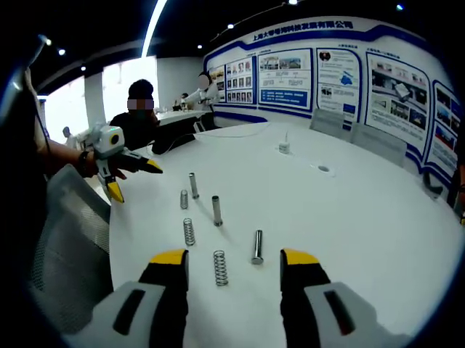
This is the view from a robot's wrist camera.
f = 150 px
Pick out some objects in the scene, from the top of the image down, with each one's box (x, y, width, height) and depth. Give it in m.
gray mesh chair: [310, 109, 34, 29]; 1.576 m
small white bottle: [278, 131, 12, 23]; 0.528 m
metal pin: [189, 173, 10, 26]; 0.326 m
metal spring: [180, 189, 8, 21]; 0.329 m
metal pin: [212, 196, 11, 30]; 0.254 m
metal spring: [183, 218, 12, 28]; 0.249 m
metal pin: [251, 230, 12, 35]; 0.185 m
metal spring: [213, 250, 15, 36]; 0.197 m

